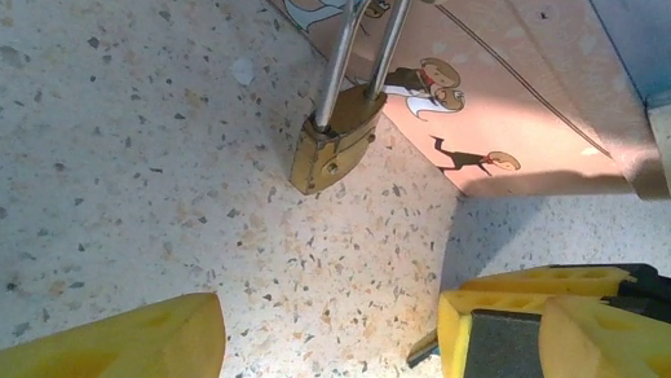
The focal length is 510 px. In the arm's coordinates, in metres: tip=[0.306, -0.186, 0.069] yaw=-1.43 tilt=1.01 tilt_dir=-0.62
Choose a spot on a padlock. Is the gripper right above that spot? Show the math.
Padlock: at (338, 135)
Spot straight below the gripper: (217, 294)
Offset right in the picture: about 0.018 m
Offset up in the picture: about 0.042 m
Picture right, in the arm's axes = (cos(yaw), sin(yaw)) = (cos(-1.43), sin(-1.43)) = (0.140, -0.990)
Picture up, in the arm's axes = (-sin(yaw), cos(yaw)) = (0.990, 0.140)
Move = offset right * picture right + offset up * picture up = 0.018 * (0.140, -0.990) + 0.042 * (0.990, 0.140) = (0.044, -0.012) m
Goal = tip + move = (0.306, -0.186) + (0.044, -0.012) = (0.350, -0.198) m
Length of the move = sqrt(0.044^2 + (-0.012)^2) = 0.046 m
Lined up (within 0.02 m)? 0.046 >= 0.02, so no
